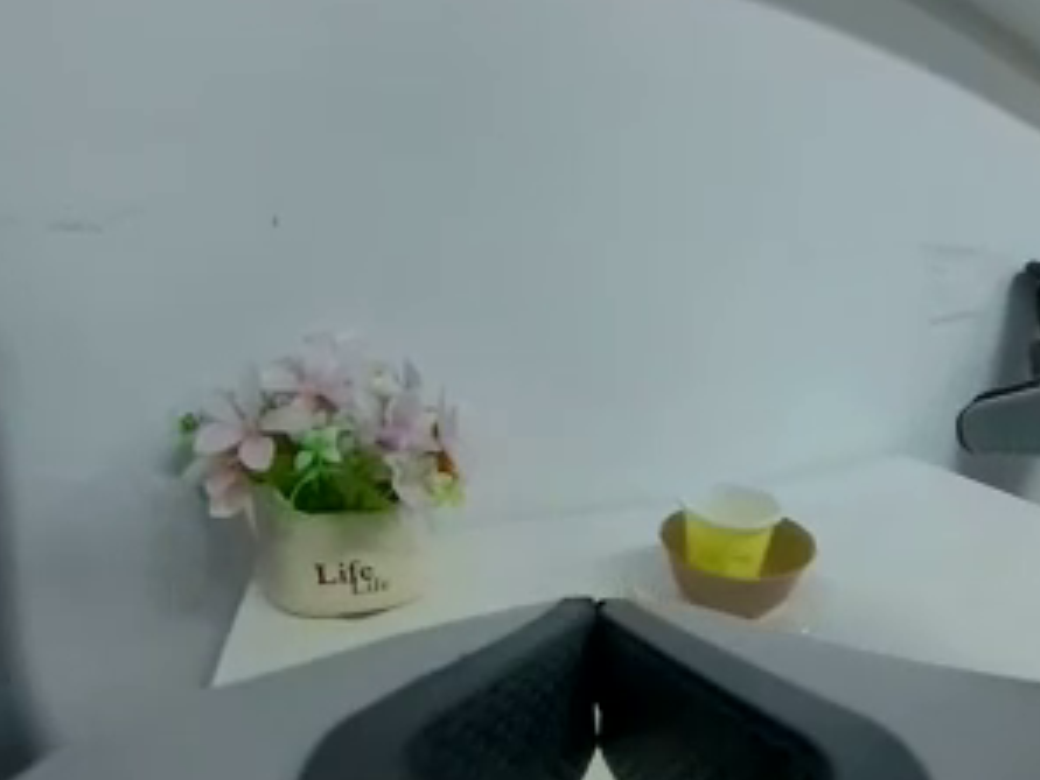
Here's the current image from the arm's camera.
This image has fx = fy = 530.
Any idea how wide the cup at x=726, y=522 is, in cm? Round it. 6 cm
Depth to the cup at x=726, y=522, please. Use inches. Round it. 14 in
